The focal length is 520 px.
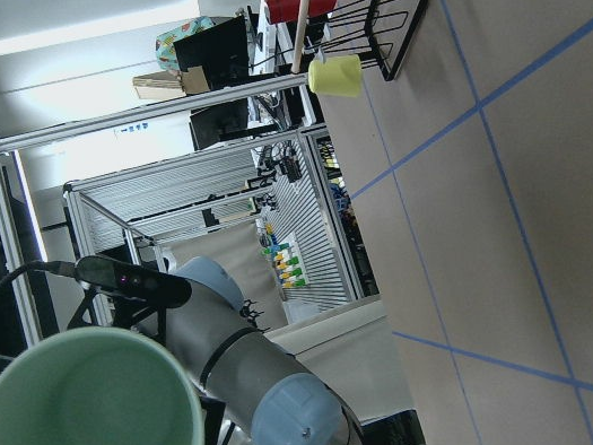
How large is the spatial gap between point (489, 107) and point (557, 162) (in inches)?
5.54

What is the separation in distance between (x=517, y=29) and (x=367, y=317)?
4.157ft

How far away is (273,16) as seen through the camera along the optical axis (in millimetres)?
1326

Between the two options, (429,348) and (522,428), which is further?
(429,348)

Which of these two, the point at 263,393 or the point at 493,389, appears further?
the point at 493,389

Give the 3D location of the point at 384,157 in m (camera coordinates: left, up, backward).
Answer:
(-0.200, 0.148, -1.179)

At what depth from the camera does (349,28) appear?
45.62 inches

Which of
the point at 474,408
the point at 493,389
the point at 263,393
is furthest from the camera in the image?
the point at 474,408

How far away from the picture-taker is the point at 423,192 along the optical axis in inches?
40.15

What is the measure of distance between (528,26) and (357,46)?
0.58 m

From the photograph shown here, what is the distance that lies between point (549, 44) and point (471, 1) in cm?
15.7

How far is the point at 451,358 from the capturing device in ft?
3.67

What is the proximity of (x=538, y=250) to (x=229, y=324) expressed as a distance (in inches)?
17.83

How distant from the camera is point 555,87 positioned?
22.86 inches

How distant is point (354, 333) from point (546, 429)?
0.95 meters

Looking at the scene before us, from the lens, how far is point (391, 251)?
1301 millimetres

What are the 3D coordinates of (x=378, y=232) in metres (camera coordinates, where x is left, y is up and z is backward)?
(-0.216, -0.025, -1.364)

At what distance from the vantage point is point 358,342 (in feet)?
5.73

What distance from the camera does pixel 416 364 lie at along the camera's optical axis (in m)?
1.37

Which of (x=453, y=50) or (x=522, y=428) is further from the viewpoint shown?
(x=522, y=428)

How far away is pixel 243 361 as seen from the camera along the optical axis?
1.436ft

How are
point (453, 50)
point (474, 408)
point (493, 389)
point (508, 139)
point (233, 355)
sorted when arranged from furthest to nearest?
point (474, 408), point (493, 389), point (453, 50), point (508, 139), point (233, 355)

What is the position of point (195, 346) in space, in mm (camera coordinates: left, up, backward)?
(88, -109, -462)
